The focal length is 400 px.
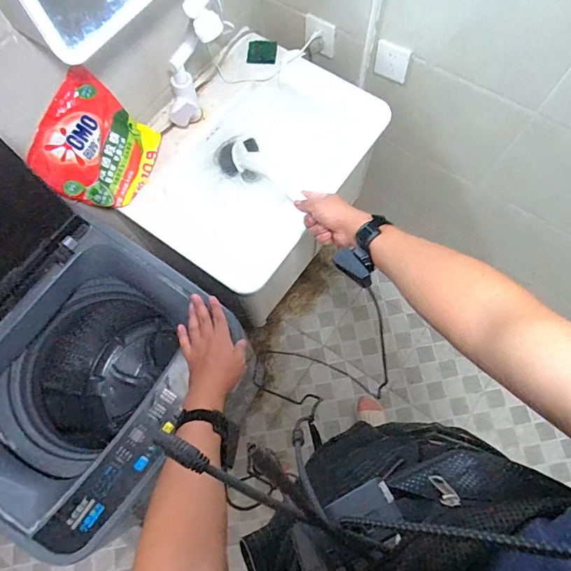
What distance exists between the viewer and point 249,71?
1073mm

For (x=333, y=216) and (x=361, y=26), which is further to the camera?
(x=361, y=26)

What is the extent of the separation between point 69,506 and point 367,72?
118.9 centimetres

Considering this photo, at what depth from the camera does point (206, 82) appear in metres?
1.05

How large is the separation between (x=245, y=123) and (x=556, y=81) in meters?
0.71

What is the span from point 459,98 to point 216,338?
88.5 cm

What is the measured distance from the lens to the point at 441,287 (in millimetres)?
466

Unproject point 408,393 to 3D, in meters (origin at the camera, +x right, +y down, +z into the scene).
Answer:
(0.481, 0.423, 1.570)

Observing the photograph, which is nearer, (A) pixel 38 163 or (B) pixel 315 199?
(B) pixel 315 199

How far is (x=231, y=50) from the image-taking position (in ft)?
3.57

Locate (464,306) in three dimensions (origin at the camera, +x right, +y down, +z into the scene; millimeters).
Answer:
(195, 23, 437)

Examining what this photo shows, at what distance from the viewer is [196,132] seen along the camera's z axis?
1014 millimetres

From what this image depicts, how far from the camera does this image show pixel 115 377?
1218 mm

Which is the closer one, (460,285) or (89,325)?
(460,285)

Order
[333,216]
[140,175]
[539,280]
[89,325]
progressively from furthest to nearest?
[539,280] > [89,325] > [140,175] > [333,216]

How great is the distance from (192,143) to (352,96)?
1.394ft

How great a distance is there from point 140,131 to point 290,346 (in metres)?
1.04

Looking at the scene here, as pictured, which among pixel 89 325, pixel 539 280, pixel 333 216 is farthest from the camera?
pixel 539 280

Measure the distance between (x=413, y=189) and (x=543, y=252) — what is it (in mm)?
449

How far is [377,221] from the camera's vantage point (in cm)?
59.0

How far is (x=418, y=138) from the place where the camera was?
124.2 cm

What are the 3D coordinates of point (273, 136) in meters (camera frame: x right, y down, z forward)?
(-0.031, -0.398, 1.074)

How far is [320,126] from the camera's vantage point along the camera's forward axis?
106.0 cm
